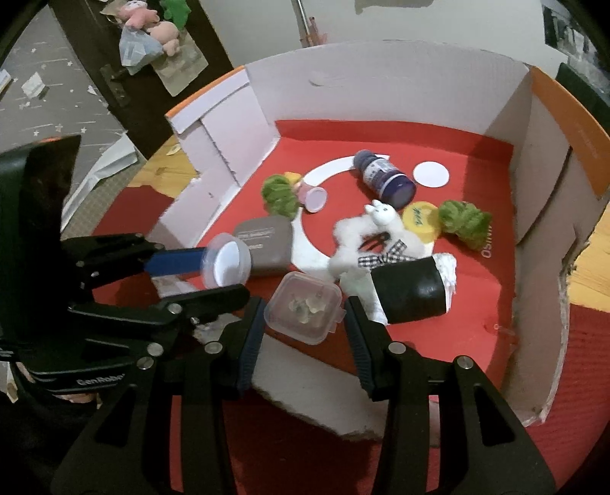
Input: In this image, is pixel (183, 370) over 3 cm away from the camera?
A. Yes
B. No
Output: A.
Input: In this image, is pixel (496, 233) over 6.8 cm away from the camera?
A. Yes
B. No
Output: A.
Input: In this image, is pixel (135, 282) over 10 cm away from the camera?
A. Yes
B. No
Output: A.
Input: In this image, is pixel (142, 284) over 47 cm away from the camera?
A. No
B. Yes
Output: A.
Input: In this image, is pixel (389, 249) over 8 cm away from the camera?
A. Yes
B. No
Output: A.
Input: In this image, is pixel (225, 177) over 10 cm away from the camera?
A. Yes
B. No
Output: A.
